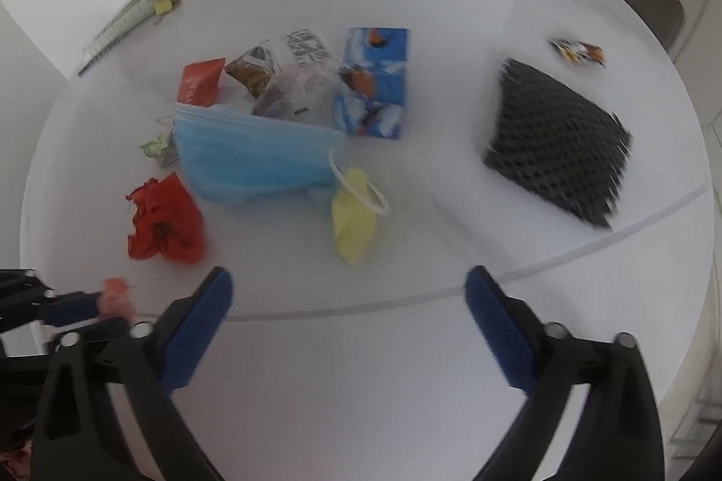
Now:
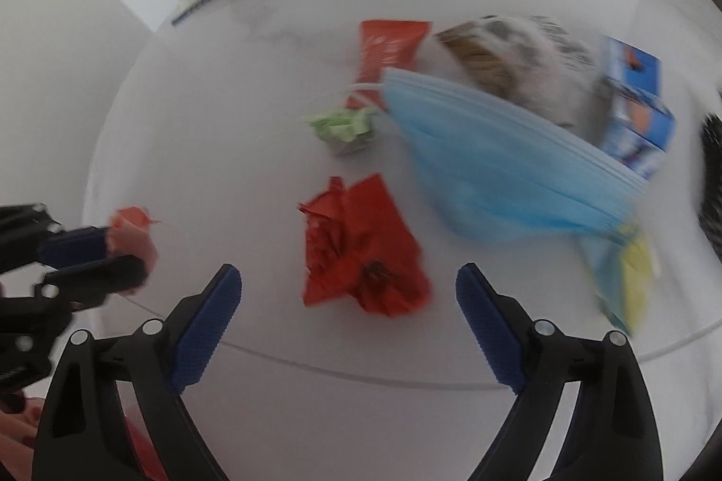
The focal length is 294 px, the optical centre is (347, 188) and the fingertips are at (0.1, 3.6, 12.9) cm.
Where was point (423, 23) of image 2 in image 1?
[220, 60]
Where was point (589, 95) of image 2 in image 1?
[327, 80]
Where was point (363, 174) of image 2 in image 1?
[167, 174]
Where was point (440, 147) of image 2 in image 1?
[187, 144]
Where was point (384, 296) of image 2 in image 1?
[169, 246]
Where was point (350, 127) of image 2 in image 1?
[160, 145]
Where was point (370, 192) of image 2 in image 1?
[170, 184]
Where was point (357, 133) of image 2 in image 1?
[161, 148]
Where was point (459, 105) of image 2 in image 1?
[202, 120]
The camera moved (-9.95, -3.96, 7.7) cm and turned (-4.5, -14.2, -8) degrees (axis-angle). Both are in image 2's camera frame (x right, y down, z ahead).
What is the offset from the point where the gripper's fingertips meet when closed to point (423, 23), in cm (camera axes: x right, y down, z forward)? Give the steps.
In image 1: (220, 60)
Lens distortion: too large to triangulate
Depth ≈ 19.1 cm
Right of the camera ≈ 5.7 cm
Down from the camera ≈ -12.4 cm
Offset = (right, down, depth) - fingertips = (5.7, -12.4, 19.1) - (0.1, 3.6, 12.9) = (5.6, -16.0, 6.2) cm
Between the fingers? no
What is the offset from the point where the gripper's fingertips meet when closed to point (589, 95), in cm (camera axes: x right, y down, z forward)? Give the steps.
In image 1: (327, 80)
Lens distortion: too large to triangulate
Depth ≈ 12.4 cm
Right of the camera ≈ 14.5 cm
Down from the camera ≈ -5.6 cm
Offset = (right, down, depth) - fingertips = (14.5, -5.6, 12.4) - (0.1, 3.6, 12.9) = (14.4, -9.2, -0.5) cm
Between the fingers? no
